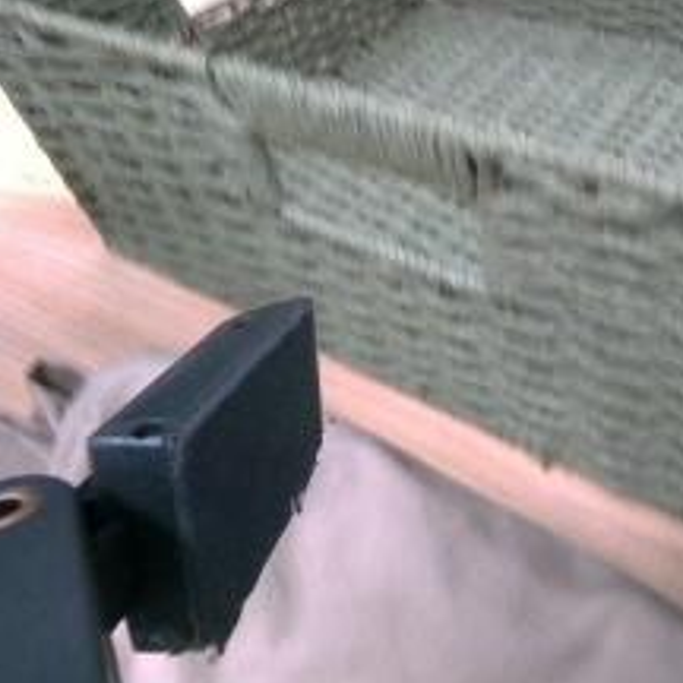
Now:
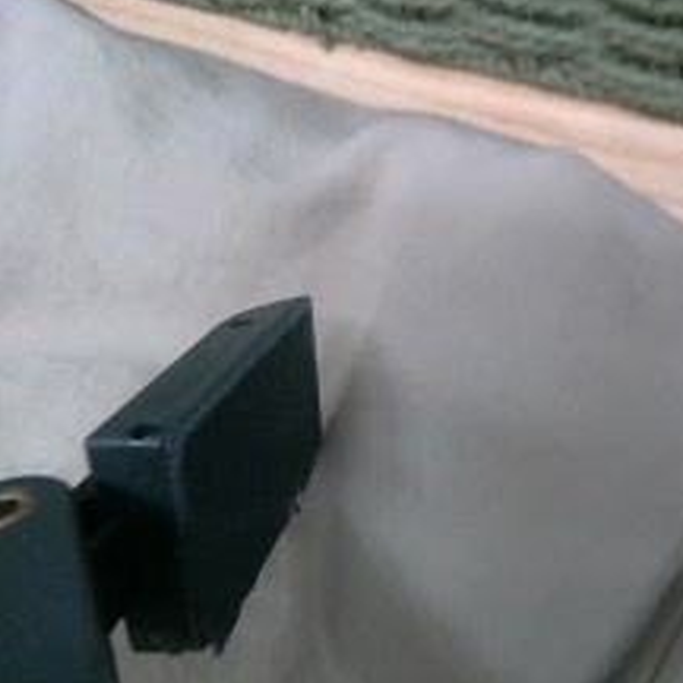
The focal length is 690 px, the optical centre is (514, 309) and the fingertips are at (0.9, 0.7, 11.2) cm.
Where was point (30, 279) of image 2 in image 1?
[366, 670]
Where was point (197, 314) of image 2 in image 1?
out of view
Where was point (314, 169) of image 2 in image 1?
[564, 628]
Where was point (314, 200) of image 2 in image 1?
[564, 653]
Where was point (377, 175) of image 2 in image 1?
[606, 637]
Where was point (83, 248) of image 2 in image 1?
[400, 657]
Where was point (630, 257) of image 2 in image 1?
out of view
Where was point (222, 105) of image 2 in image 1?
[495, 555]
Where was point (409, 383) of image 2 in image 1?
out of view
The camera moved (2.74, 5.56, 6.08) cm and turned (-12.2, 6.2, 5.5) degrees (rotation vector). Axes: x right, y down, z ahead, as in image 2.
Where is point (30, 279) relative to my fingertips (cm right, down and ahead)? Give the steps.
In image 1: (366, 670)
Lens distortion: small
Corrected for the turn = (366, 670) rotated by (12.2, -6.2, -5.5) degrees = (329, 521)
Disparity in x = 329 - 30 = 299 px
Pixels from centre = 329 - 514 = -185 px
Depth = (focal length × move right - pixels from centre × move ahead) / disparity = (690 × 2.74 - (-185) × 6.08) / 299 = (1890.6 - (-1124.8)) / 299 = 3015.4 / 299 = 10.1 cm
Right of the camera = (x - centre x) × depth / focal length = (30 - 514) × 10.1 / 690 = -7.1 cm
Down from the camera = (y - centre y) × depth / focal length = (279 - 309) × 10.1 / 690 = -0.4 cm
Offset = (right, down, depth) - fingertips = (-7.1, -0.4, 10.1) - (0.9, 0.7, 11.2) = (-8.0, -1.1, -1.1) cm
Is that point where the fingertips would close? no
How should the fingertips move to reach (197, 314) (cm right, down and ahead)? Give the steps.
In image 1: out of view, so can't triangulate
Depth ≈ 10.2 cm
Right of the camera = (x - centre x) × depth / focal length = (197 - 514) × 10.2 / 690 = -4.7 cm
Down from the camera = (y - centre y) × depth / focal length = (314 - 309) × 10.2 / 690 = 0.1 cm
Offset = (right, down, depth) - fingertips = (-4.7, 0.1, 10.2) - (0.9, 0.7, 11.2) = (-5.6, -0.6, -1.0) cm
Is that point where the fingertips would close? no
